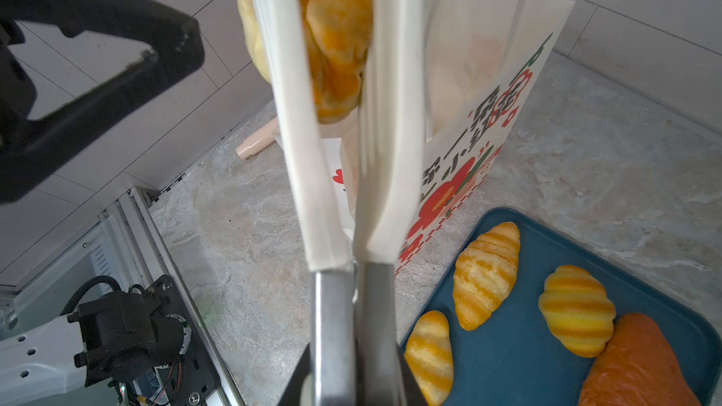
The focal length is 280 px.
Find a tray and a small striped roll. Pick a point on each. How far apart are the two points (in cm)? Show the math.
Tray: at (519, 377), depth ≈ 33.6 cm
Small striped roll: at (575, 305), depth ≈ 31.1 cm
Gap across the image ≈ 10.0 cm
Depth gap = 33.6 - 31.1 = 2.5 cm
Straight-line distance = √(gap across the image² + depth gap²) = √(10.0² + 2.5²) = 10.3 cm
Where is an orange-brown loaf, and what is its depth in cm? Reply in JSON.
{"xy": [637, 393], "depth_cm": 27.8}
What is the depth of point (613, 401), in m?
0.28
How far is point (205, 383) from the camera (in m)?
0.41
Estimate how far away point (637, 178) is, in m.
0.39
